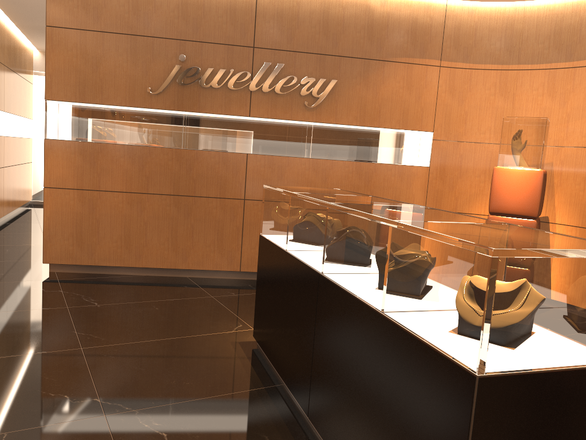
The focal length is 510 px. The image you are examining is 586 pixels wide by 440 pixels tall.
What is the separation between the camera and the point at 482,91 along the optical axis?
19.2ft

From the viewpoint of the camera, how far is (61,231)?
551cm

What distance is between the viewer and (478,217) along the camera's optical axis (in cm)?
234

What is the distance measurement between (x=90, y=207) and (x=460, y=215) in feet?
14.2

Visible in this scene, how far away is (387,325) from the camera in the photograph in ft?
6.42

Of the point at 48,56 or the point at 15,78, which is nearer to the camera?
the point at 48,56

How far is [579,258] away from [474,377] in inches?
19.2

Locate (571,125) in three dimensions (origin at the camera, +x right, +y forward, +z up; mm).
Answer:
(2968, 5399, 1002)

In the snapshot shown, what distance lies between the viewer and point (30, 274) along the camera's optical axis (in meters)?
5.45

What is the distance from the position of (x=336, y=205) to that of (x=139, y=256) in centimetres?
375

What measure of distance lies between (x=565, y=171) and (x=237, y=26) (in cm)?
386

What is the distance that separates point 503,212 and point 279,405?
3278mm

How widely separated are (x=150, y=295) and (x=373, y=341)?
3.39m

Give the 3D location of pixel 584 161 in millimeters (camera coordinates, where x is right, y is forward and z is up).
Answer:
(3044, 5299, 606)

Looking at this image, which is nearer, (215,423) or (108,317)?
(215,423)

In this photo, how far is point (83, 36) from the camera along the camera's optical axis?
17.4 feet

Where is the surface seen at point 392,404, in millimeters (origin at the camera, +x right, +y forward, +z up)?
(375, 1903, -690)

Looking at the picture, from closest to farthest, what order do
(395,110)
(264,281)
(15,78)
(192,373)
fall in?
(192,373)
(264,281)
(395,110)
(15,78)

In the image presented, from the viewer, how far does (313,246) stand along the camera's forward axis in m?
2.75

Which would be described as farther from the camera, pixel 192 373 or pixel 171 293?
pixel 171 293

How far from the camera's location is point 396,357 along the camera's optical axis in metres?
1.89

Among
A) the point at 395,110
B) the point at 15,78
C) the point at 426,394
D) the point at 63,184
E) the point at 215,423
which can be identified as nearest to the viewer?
the point at 426,394

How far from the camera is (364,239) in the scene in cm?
218
